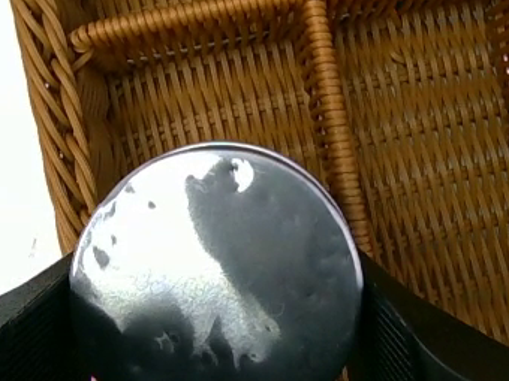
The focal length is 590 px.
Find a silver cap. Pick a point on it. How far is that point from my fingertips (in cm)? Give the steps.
Where the fingertips would meet: at (221, 254), depth: about 14.9 cm
Silver cap: at (213, 289), depth: about 10.9 cm
Ahead = object depth - fingertip depth = 10.9 - 14.9 = -4.0 cm
Right of the fingertips: about 0.0 cm
Down from the fingertips: about 0.2 cm
Distance = sqrt(ahead^2 + right^2 + down^2) = sqrt((-4.0)^2 + 0.0^2 + 0.2^2) = 4.0 cm
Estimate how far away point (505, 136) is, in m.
0.26
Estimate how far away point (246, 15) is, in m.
0.22
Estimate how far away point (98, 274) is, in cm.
11.0
